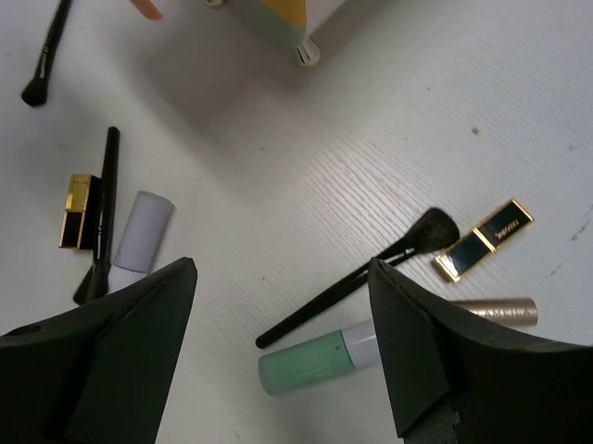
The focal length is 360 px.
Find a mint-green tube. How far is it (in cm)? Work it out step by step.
Location: (318, 360)
Endpoints: (261, 379), (347, 350)
Span in pixels = √((347 − 261)² + (379 − 350)²) = 91 px
True span ≈ 7.2 cm
Depth = focal length × true span ÷ span in pixels = 360 × 7.2 ÷ 91 = 28.5 cm
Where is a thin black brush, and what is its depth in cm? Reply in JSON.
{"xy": [435, 231], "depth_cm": 28.7}
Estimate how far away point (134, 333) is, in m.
0.095
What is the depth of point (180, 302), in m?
0.130
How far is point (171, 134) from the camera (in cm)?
36.6
